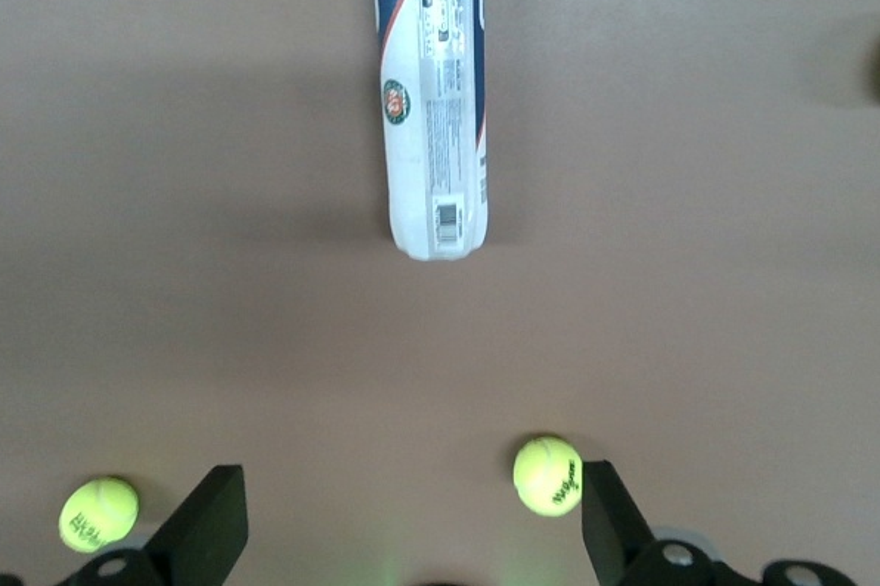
gripper-frame offset to the can at <433, 98>: 0.0 inches to the right; 5.6 inches up; 9.1 inches forward.
